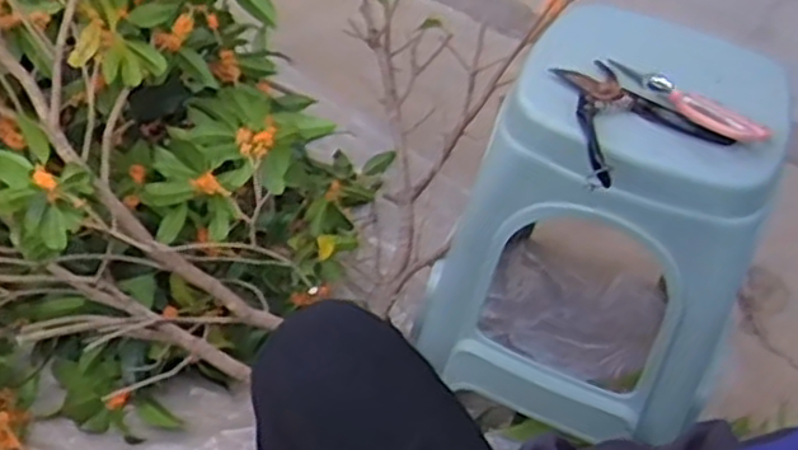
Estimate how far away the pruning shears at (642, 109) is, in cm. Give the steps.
Edges: (600, 185), (733, 140)
Real size across the line of sight ~ 13.5 cm
Size in pixels = sqrt((733 - 600)**2 + (185 - 140)**2) = 140 px
Focal length ~ 850 px
Distance = focal length * real size / size in pixels = 850 * 13.5 / 140 = 82.0 cm
